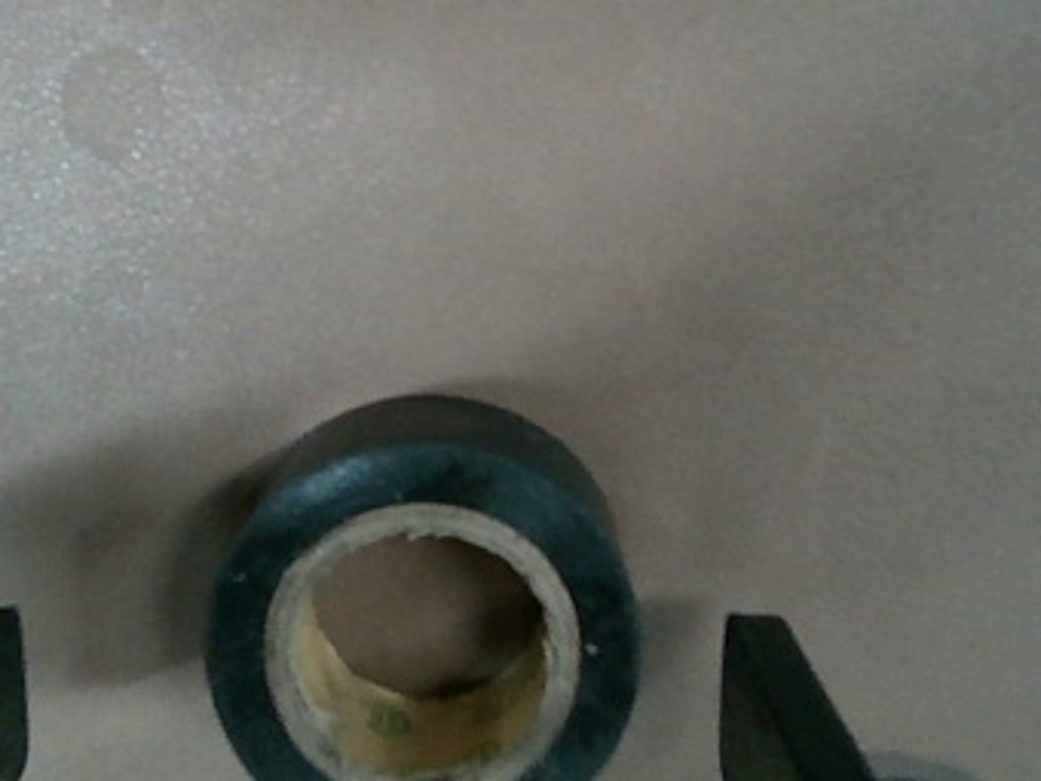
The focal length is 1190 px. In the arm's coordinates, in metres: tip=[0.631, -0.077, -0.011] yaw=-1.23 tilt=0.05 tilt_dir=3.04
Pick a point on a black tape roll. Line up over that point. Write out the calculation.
Black tape roll: pixel (399, 773)
Spot straight below the gripper: (372, 691)
Gap right in the picture ≈ 0.005 m
Gap up in the picture ≈ 0.001 m
Picture right, in the arm's axes = (cos(yaw), sin(yaw)) = (cos(-1.23), sin(-1.23)) = (0.334, -0.942)
Picture up, in the arm's axes = (-sin(yaw), cos(yaw)) = (0.942, 0.334)
Move = gap right * picture right + gap up * picture up = 0.005 * (0.334, -0.942) + 0.001 * (0.942, 0.334) = (0.003, -0.004) m
Goal = tip + move = (0.631, -0.077) + (0.003, -0.004) = (0.634, -0.081) m
Length of the move = sqrt(0.003^2 + (-0.004)^2) = 0.005 m
Lined up to begin with (within 0.02 m)? 0.005 < 0.02, so yes
